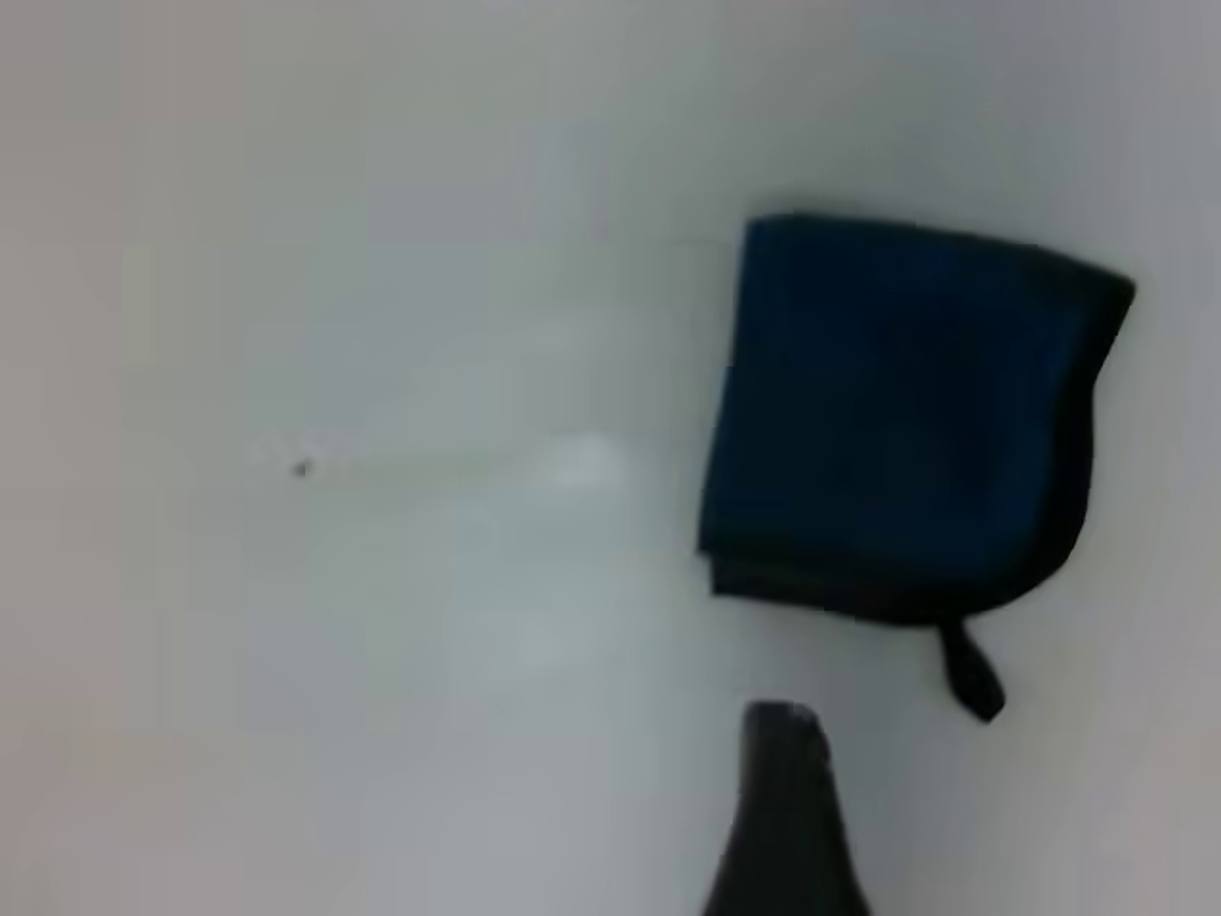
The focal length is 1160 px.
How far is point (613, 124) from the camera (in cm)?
33.9
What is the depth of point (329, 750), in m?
0.380
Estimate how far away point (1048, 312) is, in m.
0.353
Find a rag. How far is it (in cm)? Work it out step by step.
Location: (897, 409)
Edge pixels: (861, 618), (947, 231)
Size in the image = sqrt((947 - 861)^2 + (618 - 231)^2) = 396 px
Physical size: about 12.2 cm
Distance = focal length * physical size / size in the image = 1160 * 12.2 / 396 = 35.7 cm
